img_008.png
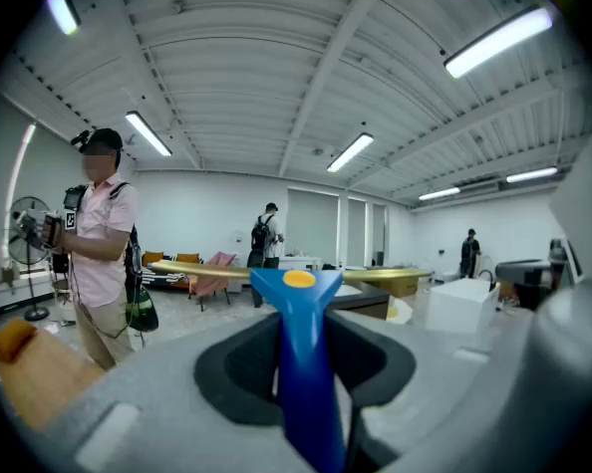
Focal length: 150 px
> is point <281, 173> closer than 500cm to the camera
Yep.
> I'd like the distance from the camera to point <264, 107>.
~157cm.
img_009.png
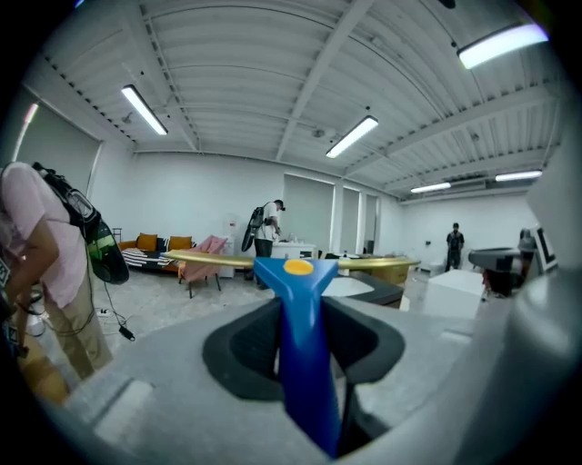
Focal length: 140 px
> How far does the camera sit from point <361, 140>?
~213cm.
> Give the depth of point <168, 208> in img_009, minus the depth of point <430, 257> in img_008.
-171cm.
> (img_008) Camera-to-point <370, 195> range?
~433cm.
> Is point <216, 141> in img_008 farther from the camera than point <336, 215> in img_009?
Nope.
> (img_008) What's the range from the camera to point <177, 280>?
~223cm.
